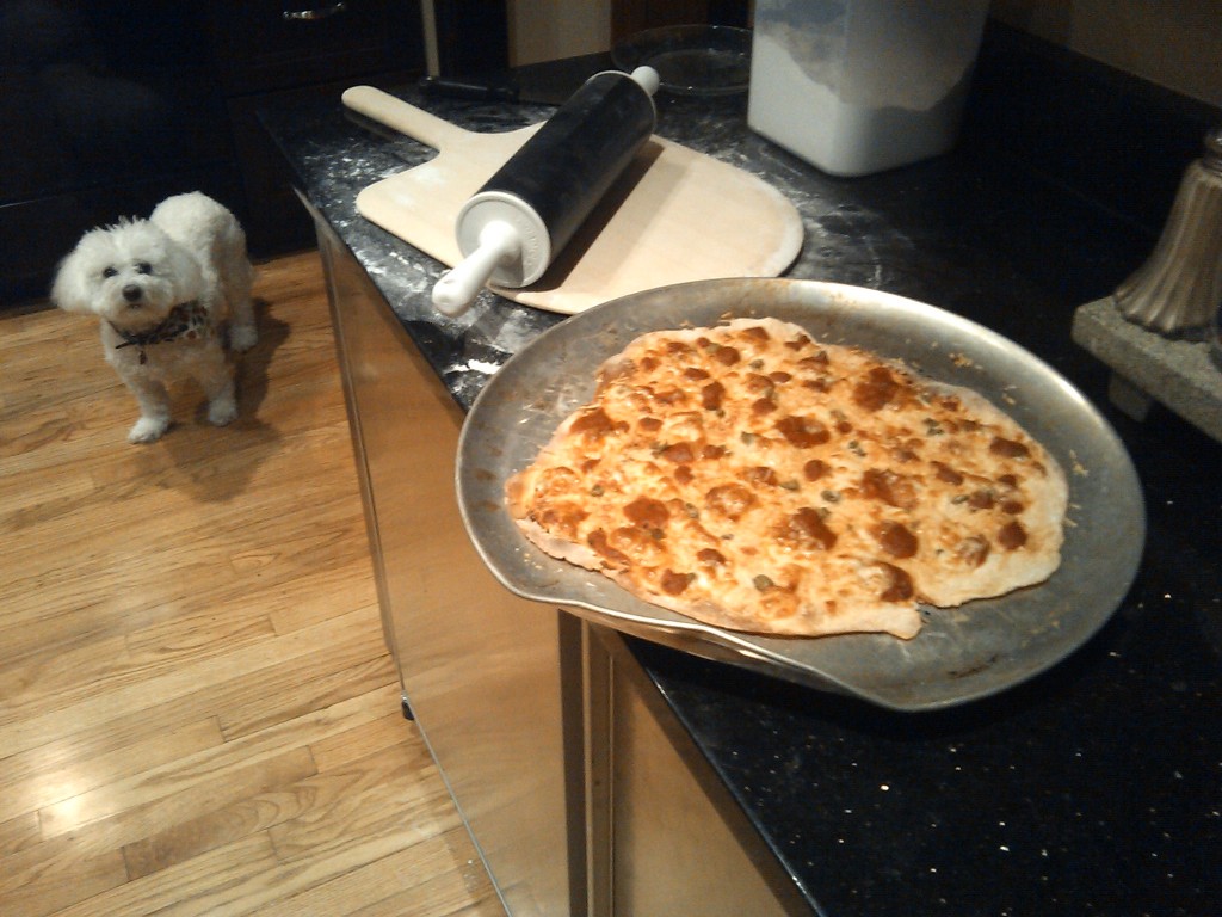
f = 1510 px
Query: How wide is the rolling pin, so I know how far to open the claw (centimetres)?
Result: 6.9
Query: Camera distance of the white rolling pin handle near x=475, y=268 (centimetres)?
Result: 103.7
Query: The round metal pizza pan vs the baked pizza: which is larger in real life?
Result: round metal pizza pan
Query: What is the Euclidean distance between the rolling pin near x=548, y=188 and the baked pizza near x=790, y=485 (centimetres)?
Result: 30.7
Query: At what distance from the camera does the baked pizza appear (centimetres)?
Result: 91.8
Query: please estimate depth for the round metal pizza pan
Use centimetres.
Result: 81.8
